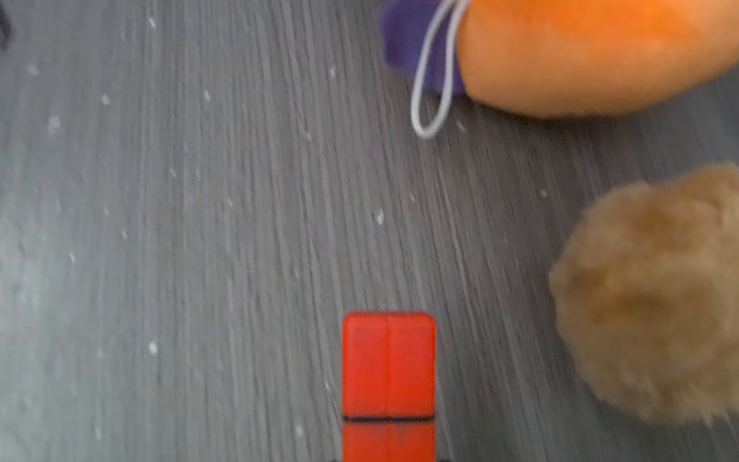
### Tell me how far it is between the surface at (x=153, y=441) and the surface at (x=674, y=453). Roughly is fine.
17 cm

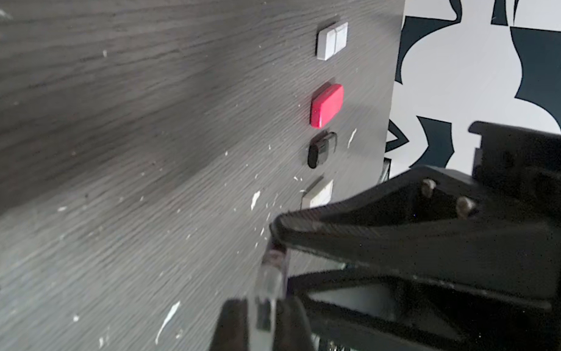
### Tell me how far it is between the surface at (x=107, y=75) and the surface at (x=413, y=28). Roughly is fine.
69 cm

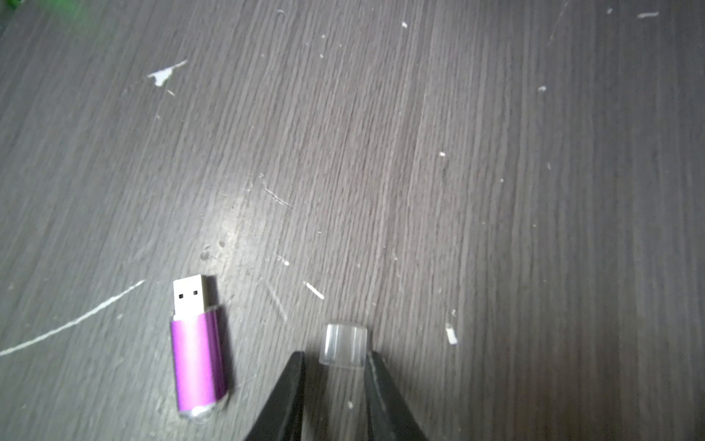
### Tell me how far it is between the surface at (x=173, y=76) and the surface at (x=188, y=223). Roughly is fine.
8 cm

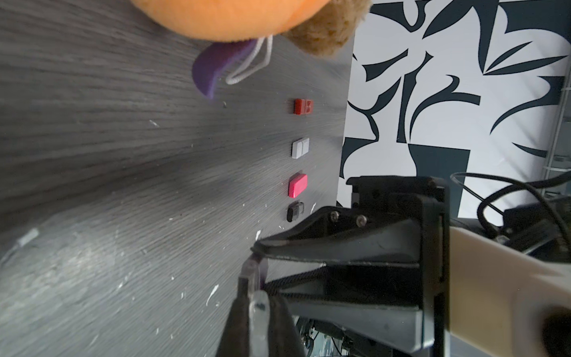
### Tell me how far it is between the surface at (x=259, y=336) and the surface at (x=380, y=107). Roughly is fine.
76 cm

